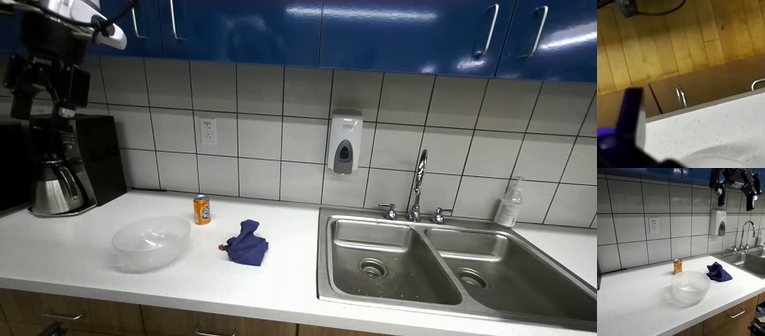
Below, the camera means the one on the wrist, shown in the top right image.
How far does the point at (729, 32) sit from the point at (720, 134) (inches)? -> ~33.0 in.
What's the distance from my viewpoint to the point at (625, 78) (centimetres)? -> ~137.5 cm.
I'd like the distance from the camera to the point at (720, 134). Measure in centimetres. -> ~60.1 cm.
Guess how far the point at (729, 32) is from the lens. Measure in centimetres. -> ~139.2 cm.
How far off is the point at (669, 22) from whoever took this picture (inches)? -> ~53.9 in.
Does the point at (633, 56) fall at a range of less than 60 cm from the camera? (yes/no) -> No.
